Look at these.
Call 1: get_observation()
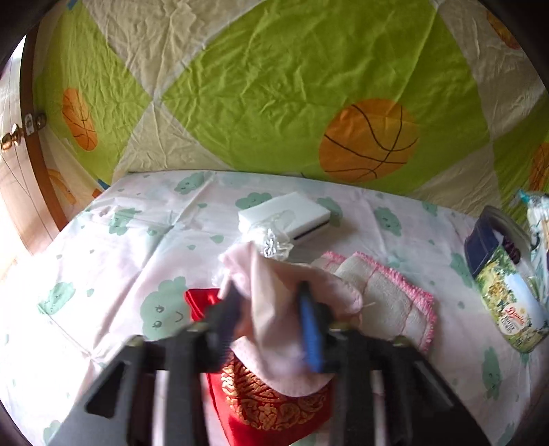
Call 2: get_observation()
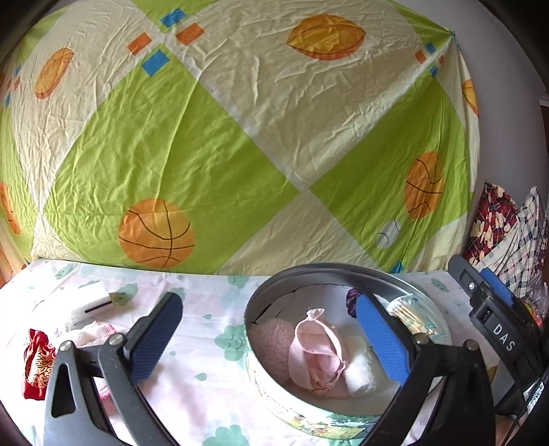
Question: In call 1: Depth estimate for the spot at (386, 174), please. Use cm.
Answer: 29 cm

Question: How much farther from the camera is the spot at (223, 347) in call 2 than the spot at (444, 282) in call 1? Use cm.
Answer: 6 cm

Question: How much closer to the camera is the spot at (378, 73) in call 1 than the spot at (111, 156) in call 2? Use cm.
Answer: 8 cm

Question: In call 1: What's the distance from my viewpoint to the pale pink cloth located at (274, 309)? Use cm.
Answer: 9 cm

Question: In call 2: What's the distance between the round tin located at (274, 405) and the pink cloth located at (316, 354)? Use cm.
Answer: 7 cm

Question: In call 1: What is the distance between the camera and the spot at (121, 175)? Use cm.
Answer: 36 cm

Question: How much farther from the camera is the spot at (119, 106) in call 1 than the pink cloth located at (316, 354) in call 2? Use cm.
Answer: 5 cm

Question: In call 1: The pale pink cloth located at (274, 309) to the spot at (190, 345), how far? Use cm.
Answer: 4 cm

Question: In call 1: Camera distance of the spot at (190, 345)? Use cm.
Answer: 6 cm

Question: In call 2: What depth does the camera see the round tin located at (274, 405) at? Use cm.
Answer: 14 cm

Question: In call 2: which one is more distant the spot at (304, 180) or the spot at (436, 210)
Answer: the spot at (436, 210)

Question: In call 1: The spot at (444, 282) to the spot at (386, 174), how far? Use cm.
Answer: 19 cm

